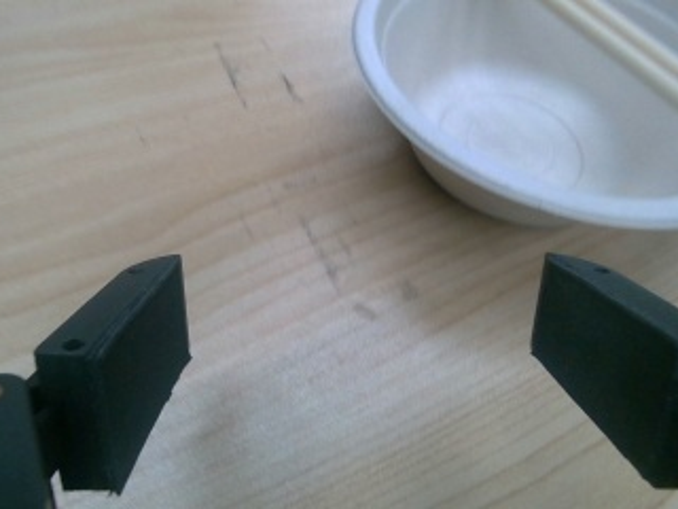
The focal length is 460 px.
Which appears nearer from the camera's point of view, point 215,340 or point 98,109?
point 215,340

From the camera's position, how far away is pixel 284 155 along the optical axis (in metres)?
0.178

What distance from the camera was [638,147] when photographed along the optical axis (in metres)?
0.182

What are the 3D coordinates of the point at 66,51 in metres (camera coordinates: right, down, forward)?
(-0.121, -0.090, 0.196)

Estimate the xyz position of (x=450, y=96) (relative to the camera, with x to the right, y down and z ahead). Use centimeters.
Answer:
(4.7, -6.7, 19.7)

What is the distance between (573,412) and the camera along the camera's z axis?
14.3 cm

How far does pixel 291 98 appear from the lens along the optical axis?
194 millimetres

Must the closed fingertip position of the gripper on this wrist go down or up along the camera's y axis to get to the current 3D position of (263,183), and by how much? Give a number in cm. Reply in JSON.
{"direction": "up", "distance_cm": 3.4}

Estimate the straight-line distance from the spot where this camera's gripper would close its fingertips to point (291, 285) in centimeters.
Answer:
4.4

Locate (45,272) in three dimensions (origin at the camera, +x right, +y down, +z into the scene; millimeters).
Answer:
(-97, 6, 145)

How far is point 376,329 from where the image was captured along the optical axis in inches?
5.85

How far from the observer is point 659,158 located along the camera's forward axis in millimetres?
173

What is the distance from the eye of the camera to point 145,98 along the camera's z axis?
0.187 metres

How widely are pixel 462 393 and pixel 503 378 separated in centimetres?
1.4

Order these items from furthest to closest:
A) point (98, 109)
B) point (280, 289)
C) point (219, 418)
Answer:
point (98, 109)
point (280, 289)
point (219, 418)

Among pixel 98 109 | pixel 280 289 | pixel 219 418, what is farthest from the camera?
pixel 98 109

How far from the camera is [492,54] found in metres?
0.199

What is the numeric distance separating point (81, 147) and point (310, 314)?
11.1 cm

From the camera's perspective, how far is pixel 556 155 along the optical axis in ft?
0.612

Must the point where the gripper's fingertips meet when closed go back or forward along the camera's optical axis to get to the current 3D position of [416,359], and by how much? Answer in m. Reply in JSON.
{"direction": "forward", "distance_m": 0.032}

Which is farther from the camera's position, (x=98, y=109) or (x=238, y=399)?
(x=98, y=109)

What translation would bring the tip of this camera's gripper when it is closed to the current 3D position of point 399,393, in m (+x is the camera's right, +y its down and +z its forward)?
(0.015, 0.034, 0.026)

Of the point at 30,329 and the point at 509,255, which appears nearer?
the point at 30,329

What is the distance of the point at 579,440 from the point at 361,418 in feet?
0.214

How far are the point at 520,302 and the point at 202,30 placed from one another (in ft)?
0.595

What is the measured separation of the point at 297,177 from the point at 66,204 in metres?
0.084
